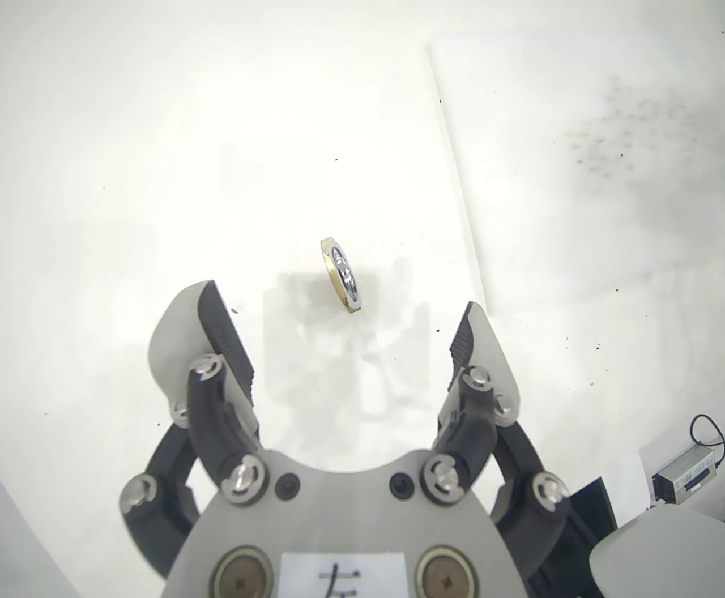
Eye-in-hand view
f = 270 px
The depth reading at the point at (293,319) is 189 mm.
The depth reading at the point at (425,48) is 181 mm.
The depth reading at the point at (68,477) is 182 mm.
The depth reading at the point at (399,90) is 182 mm.
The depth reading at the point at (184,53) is 171 mm.
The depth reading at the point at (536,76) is 186 mm.
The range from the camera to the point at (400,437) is 202 mm.
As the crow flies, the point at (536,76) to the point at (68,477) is 459 mm.
